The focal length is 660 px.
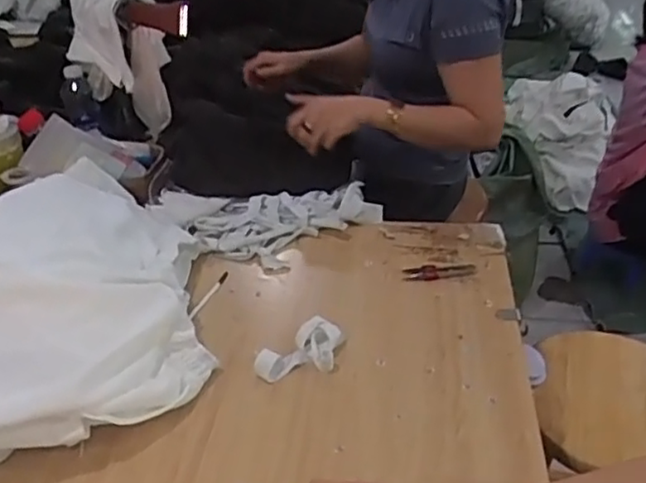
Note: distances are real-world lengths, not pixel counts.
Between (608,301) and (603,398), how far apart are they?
0.980 m

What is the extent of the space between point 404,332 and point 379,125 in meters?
0.356

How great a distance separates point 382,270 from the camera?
91.5 centimetres

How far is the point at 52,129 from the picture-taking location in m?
0.999

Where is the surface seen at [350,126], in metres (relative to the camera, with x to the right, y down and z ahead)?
(0.042, -0.176, 1.011)

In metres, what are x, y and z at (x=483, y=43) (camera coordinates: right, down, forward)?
(0.239, -0.296, 0.989)

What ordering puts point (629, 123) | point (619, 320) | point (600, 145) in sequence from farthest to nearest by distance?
point (600, 145) > point (619, 320) > point (629, 123)

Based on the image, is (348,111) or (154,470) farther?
(348,111)

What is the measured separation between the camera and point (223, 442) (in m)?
0.713

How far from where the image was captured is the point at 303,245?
98.6 cm

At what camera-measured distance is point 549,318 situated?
1.872 m

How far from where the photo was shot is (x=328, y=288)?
0.894m

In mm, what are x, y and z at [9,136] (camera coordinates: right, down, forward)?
(-515, -174, 1091)

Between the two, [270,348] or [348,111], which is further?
[348,111]

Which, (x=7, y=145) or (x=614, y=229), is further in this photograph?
(x=614, y=229)

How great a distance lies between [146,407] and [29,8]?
1.494 meters

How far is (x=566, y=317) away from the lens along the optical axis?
186.7cm

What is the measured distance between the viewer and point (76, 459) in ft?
2.297

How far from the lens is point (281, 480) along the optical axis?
677 millimetres

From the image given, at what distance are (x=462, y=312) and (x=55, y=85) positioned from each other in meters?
0.922

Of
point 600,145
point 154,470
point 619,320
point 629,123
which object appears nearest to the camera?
point 154,470

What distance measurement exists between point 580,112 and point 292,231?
156.8 cm

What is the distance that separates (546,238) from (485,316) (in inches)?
55.87
